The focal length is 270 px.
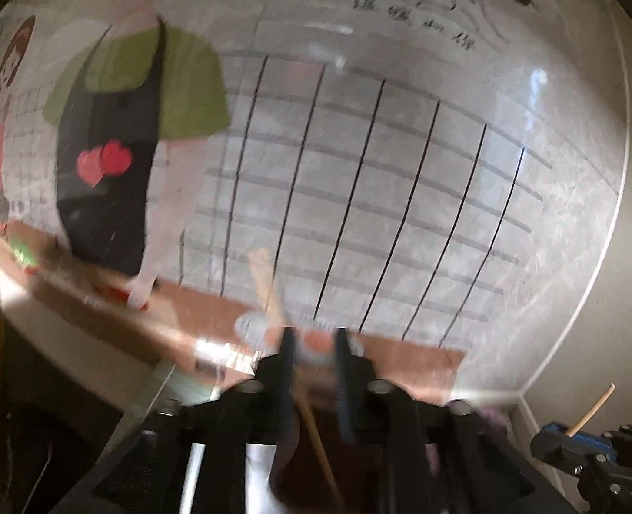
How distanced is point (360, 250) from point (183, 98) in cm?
17.0

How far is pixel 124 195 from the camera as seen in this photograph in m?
0.180

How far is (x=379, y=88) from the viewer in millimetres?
142

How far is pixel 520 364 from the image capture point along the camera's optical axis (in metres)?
0.230

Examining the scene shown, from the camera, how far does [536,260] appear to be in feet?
0.587

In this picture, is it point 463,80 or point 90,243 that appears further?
point 90,243

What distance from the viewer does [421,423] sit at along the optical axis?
59mm

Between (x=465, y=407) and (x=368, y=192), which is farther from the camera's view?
(x=368, y=192)

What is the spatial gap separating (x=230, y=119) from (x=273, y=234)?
86mm

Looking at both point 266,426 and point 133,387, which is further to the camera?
point 133,387

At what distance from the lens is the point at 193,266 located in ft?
0.664

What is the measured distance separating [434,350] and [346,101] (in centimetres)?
21.9

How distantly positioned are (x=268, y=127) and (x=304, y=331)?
0.526 feet

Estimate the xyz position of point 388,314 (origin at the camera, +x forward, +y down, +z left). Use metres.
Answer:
(0.208, 0.046, -0.059)

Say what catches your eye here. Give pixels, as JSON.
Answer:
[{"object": "chopstick", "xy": [318, 438]}]

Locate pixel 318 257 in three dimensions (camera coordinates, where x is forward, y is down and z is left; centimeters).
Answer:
(19.2, 0.0, -0.2)

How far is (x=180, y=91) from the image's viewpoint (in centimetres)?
14.6

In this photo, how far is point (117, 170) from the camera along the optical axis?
171 millimetres
